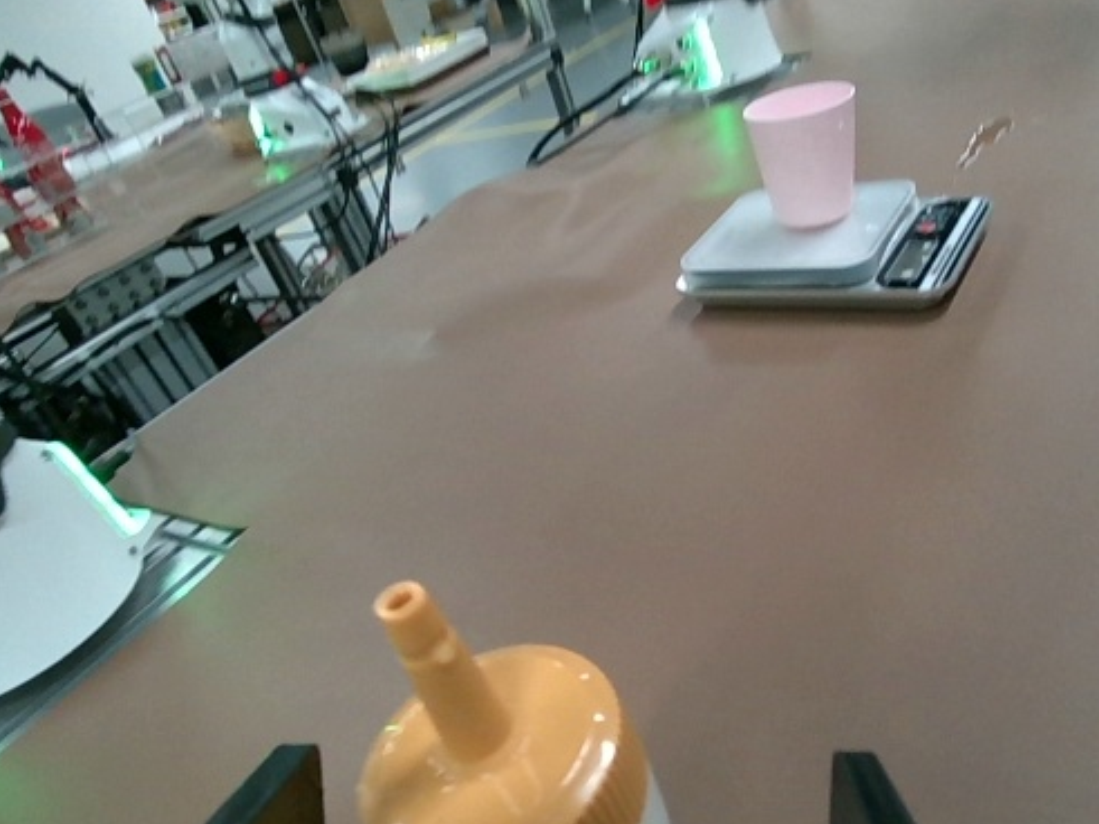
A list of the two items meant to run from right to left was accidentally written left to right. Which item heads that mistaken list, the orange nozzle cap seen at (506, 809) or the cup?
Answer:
The orange nozzle cap.
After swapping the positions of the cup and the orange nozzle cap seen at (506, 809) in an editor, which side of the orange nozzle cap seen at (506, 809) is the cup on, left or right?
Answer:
Left.
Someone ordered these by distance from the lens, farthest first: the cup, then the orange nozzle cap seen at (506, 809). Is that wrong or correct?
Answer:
Correct.
